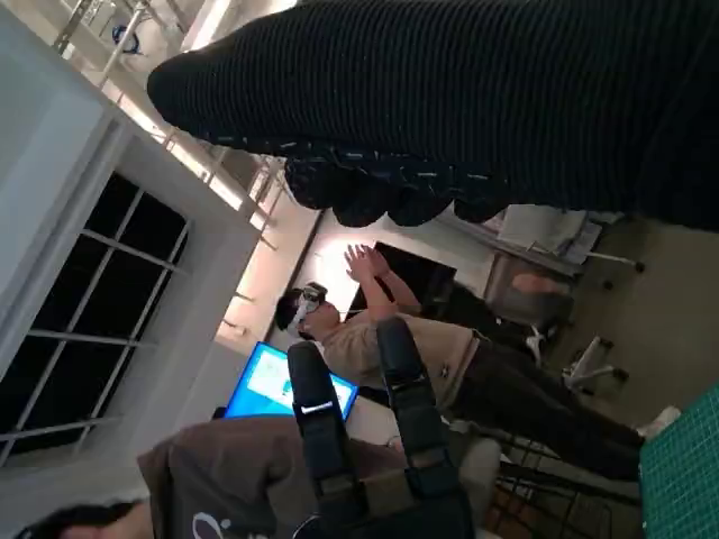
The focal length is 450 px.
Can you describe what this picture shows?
A tilted indoor view shows someone wearing a headset with both hands raised, another person in a dark brown shirt nearby, a lit monitor, and black gripper parts close to the camera.
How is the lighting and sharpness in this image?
The room is fairly dim with some bright patches, and the image looks a little soft and grainy.
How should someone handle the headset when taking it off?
Gently, with both hands, avoiding the lenses.
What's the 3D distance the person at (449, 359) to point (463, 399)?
roughly 11.4 centimeters
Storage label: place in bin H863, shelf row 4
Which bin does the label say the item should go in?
The label says it should go in bin H863.
